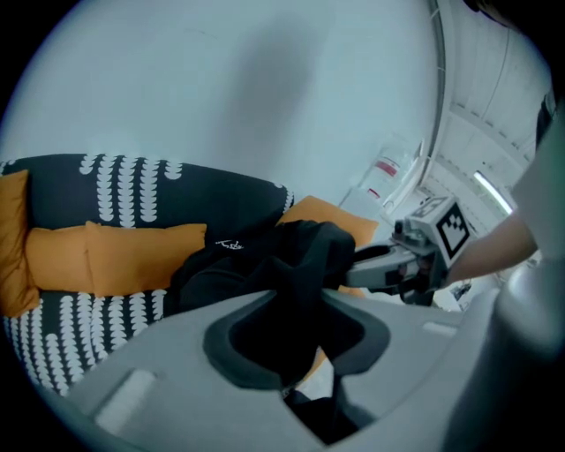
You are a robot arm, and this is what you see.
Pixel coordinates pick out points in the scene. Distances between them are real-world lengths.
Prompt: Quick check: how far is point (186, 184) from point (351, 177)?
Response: 99.7 centimetres

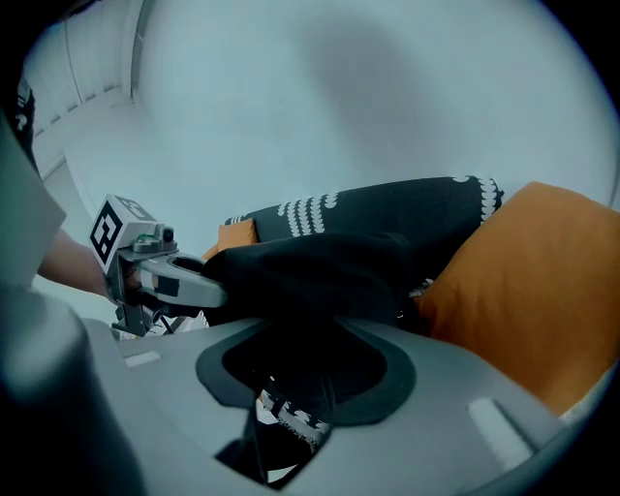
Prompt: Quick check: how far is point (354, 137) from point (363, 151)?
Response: 5.0 centimetres

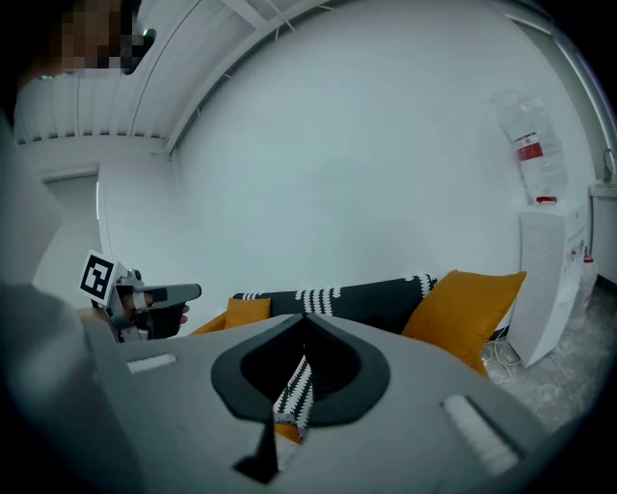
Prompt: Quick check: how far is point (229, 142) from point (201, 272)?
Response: 148.8 centimetres

